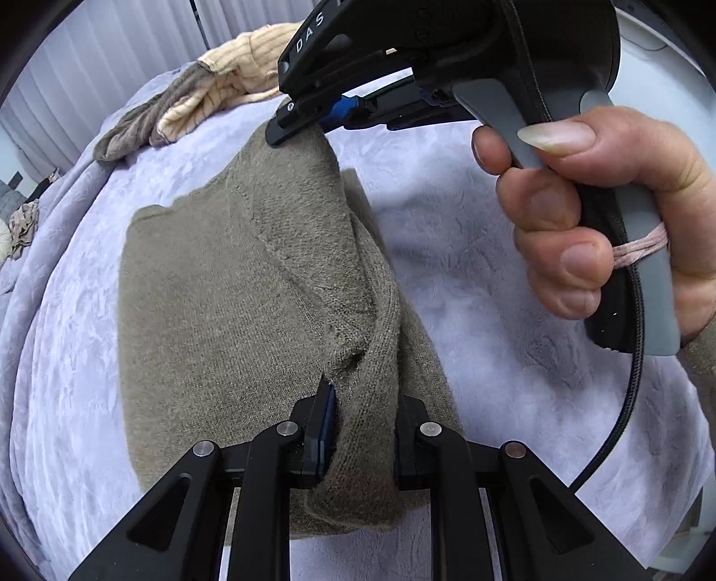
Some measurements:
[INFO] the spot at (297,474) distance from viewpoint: 6.4cm
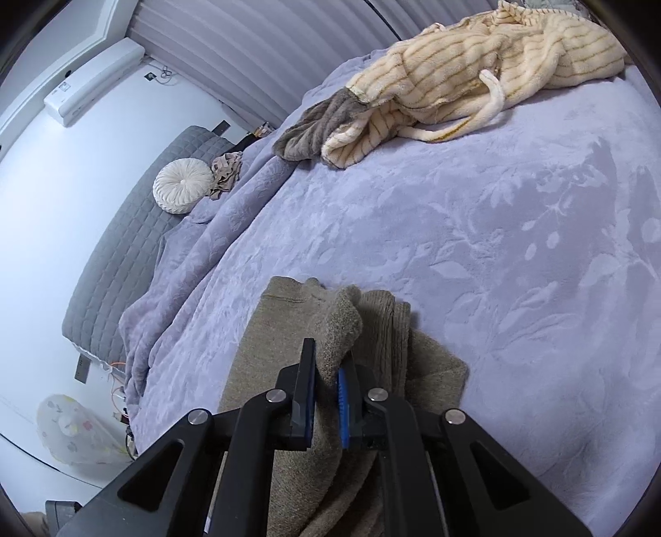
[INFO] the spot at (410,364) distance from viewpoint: 15.5cm
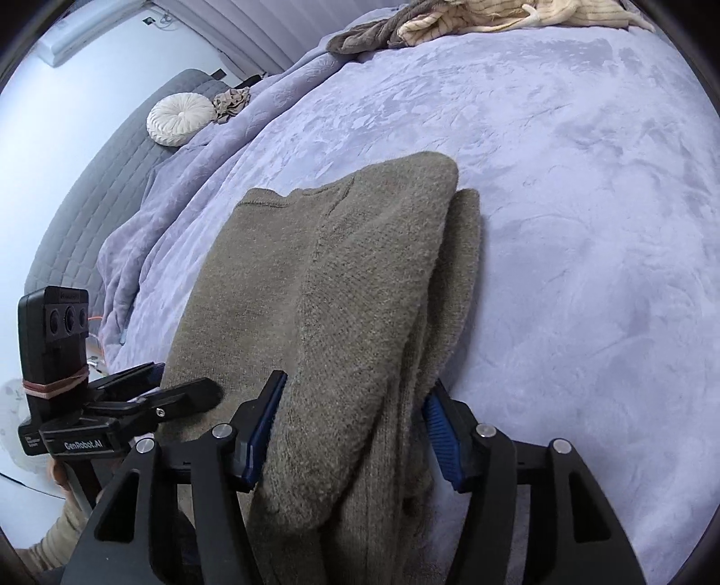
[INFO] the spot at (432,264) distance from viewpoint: 10.1cm
